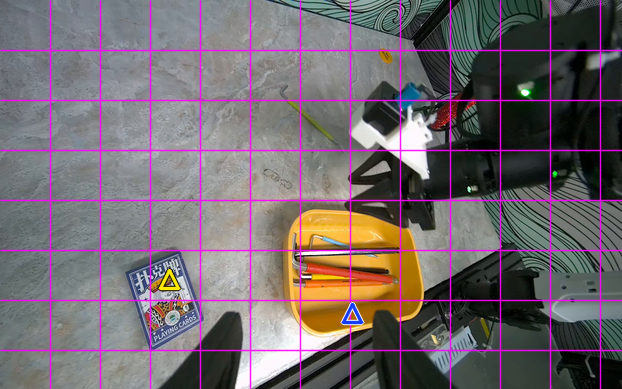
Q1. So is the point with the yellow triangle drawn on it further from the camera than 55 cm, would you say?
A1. No

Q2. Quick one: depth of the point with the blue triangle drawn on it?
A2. About 35.8 cm

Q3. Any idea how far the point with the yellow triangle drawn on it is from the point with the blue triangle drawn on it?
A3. About 27.4 cm

